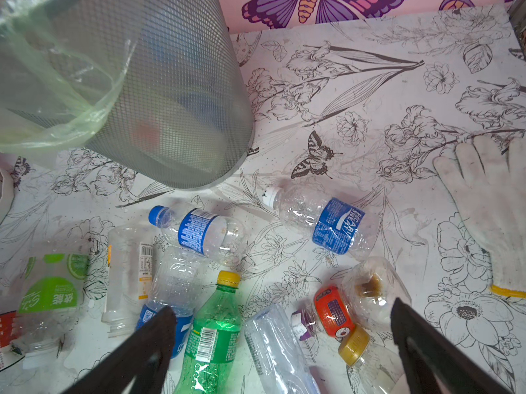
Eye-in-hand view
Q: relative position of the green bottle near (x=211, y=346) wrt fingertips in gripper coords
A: Left by 85 millimeters, down by 176 millimeters, forward by 93 millimeters.
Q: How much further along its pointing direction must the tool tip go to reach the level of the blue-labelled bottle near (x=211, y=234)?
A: Approx. 181 millimeters.
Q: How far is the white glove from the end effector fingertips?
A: Approx. 377 millimeters.
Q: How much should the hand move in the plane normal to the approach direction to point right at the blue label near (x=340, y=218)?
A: Right by 70 millimeters, down by 63 millimeters.
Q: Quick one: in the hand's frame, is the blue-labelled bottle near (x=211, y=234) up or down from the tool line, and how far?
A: Down by 92 millimeters.
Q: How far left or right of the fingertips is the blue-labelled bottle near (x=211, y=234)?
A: Left by 99 millimeters.
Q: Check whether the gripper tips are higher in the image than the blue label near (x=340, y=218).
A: No.
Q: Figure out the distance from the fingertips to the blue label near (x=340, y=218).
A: Approx. 198 millimeters.
